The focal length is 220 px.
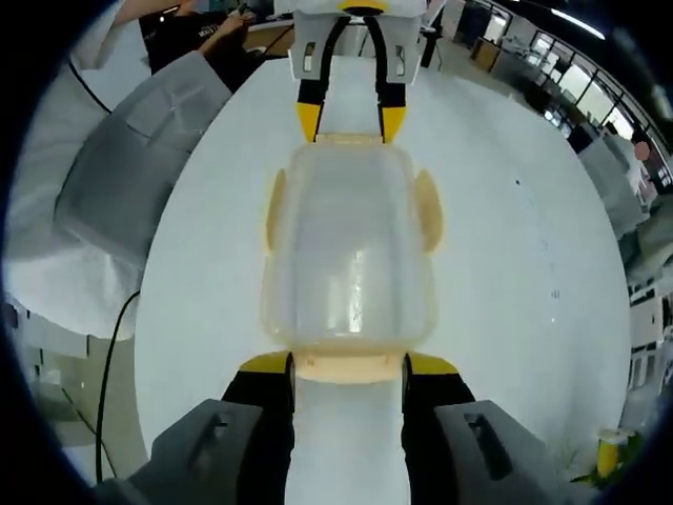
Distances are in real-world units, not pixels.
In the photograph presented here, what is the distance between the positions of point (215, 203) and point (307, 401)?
0.847 ft

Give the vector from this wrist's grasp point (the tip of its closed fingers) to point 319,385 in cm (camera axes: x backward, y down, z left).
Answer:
(-5.7, 6.7, 3.5)

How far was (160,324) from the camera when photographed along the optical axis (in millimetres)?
190

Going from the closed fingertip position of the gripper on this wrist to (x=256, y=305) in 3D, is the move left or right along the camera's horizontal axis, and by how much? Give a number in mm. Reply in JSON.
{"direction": "left", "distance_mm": 100}

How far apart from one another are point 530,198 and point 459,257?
241 mm

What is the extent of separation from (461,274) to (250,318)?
0.234 m

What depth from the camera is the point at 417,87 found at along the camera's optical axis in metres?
0.404

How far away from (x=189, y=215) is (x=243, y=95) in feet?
1.074

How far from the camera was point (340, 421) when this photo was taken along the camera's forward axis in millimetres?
171

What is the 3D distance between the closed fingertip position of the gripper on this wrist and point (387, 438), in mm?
136

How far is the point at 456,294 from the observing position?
223mm

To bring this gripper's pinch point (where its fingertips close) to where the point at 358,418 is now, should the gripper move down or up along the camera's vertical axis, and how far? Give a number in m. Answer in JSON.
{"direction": "down", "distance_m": 0.101}

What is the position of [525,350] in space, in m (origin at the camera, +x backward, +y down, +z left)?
(-0.197, 0.123, -0.235)

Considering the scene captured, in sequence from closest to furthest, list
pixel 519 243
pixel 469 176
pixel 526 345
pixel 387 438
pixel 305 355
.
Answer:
pixel 305 355, pixel 387 438, pixel 526 345, pixel 519 243, pixel 469 176

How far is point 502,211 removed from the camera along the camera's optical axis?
0.272 m

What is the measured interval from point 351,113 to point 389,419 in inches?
17.32

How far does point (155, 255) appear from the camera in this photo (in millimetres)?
221

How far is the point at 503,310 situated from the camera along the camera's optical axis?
21.7 cm

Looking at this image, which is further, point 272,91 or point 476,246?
point 272,91

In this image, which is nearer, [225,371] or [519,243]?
[225,371]

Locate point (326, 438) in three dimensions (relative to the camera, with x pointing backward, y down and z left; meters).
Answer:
(-0.164, 0.178, 0.017)

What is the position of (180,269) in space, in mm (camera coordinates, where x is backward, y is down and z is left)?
(-217, 17, 198)

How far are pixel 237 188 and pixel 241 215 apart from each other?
1.77 inches

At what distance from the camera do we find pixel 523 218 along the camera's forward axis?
0.273 metres

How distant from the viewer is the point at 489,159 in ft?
1.042

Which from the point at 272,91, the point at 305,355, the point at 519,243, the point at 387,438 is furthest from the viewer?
the point at 272,91
